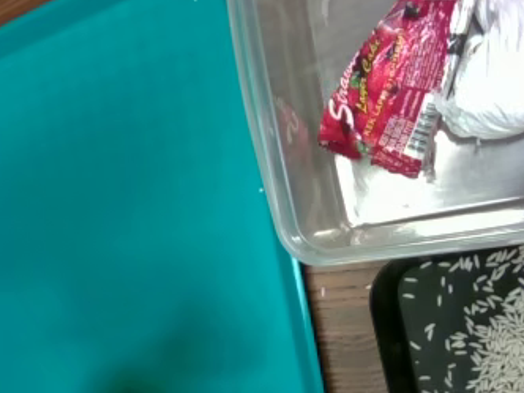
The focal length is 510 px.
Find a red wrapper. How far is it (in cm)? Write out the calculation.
Location: (379, 120)
Endpoints: (358, 52), (443, 80)
Size in the image = √((443 − 358)² + (80 − 52)²) = 89 px
Physical size ≈ 4.5 cm
Depth = focal length × physical size ÷ size in the image = 510 × 4.5 ÷ 89 = 25.8 cm
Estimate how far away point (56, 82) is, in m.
0.384
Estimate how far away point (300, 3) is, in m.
0.298
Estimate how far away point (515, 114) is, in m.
0.234
